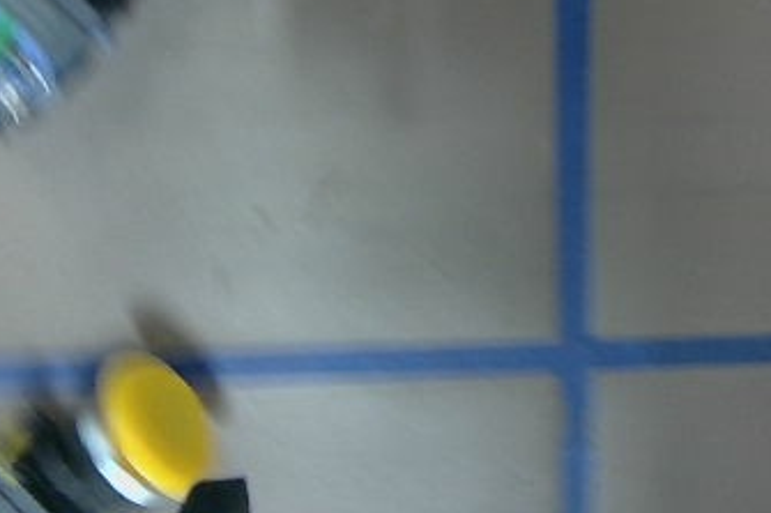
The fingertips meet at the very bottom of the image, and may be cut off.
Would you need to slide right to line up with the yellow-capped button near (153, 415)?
nope
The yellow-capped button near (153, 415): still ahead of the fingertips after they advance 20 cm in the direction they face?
nope
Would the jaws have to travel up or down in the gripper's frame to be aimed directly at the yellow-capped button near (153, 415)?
down
